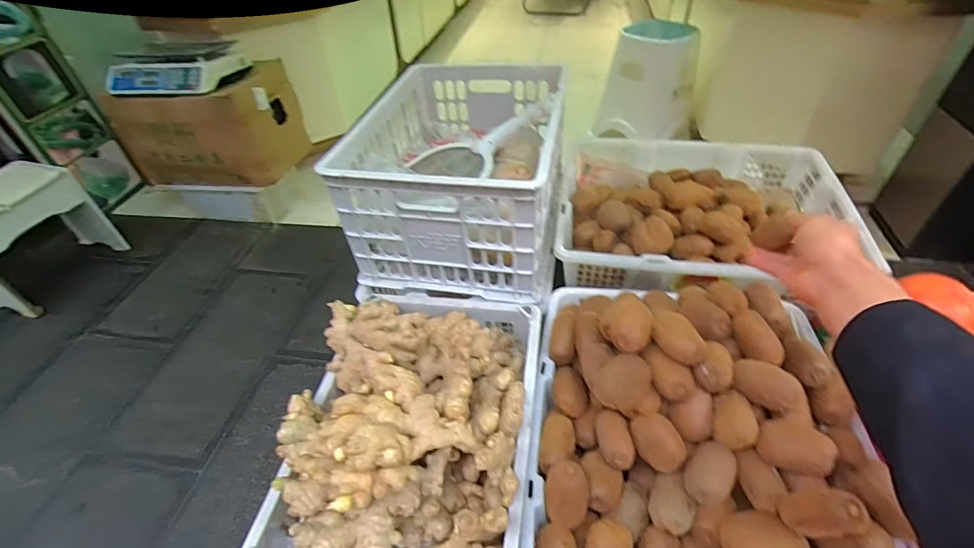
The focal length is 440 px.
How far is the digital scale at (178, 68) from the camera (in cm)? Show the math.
Opposite edges: (106, 71), (252, 67)
Actual size ≈ 44.6 cm
Apparent size = √((252 - 106)² + (71 - 67)²) = 146 px
Distance = focal length · actual size / apparent size = 440 · 44.6 / 146 = 134.4 cm
